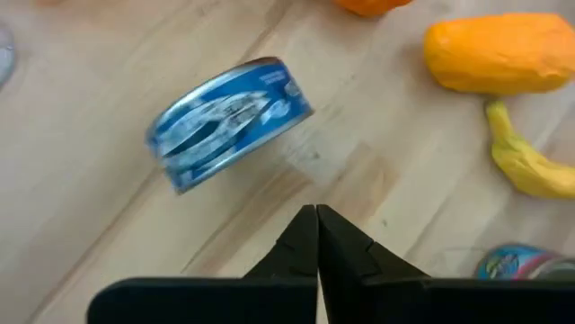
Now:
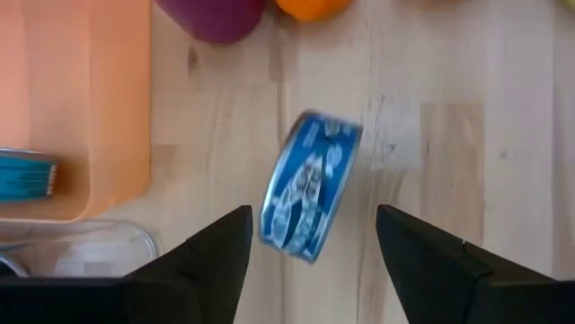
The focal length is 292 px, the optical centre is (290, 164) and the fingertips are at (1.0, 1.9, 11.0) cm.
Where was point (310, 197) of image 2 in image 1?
[231, 126]
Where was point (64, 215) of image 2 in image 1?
out of view
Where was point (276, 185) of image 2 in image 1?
[208, 91]
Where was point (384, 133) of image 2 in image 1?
[319, 140]
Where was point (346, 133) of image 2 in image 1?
[300, 102]
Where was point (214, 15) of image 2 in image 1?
out of view
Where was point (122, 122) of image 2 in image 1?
out of view
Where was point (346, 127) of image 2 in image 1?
[302, 99]
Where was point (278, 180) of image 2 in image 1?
[213, 88]
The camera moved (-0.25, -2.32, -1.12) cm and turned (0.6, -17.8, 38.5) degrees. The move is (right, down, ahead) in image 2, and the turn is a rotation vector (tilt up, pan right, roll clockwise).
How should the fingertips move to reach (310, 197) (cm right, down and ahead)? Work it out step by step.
Same point in image 1: (231, 126)
Lens distortion: small
With the camera's turn undone = (231, 126) rotated by (-0.6, 17.8, -38.5) degrees = (306, 145)
Disparity in y = 145 − 197 = -52 px
Pixels from centre = 145 − 164 = -19 px
Depth = (focal length × move down − pixels from centre × move ahead) / disparity = (292 × (-2.32) − (-19) × (-1.12)) / (-52) = (-677.44 − 21.28) / (-52) = -698.72 / (-52) = 13.4 cm
Right of the camera = (x − centre x) × depth / focal length = (310 − 290) × 13.4 / 292 = 0.9 cm
Down from the camera = (y − centre y) × depth / focal length = (197 − 164) × 13.4 / 292 = 1.5 cm
From the fingertips = (right, down, depth) − fingertips = (0.9, 1.5, 13.4) − (1.0, 1.9, 11.0) = (-0.1, -0.4, 2.4) cm
Between the fingers? no
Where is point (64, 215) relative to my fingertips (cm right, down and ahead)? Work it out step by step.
Same point in image 1: out of view, so can't triangulate
Depth ≈ 18.1 cm
Right of the camera ≈ -14.2 cm
Down from the camera ≈ 3.2 cm
From the fingertips = (right, down, depth) − fingertips = (-14.2, 3.2, 18.1) − (1.0, 1.9, 11.0) = (-15.2, 1.3, 7.1) cm
Between the fingers? no
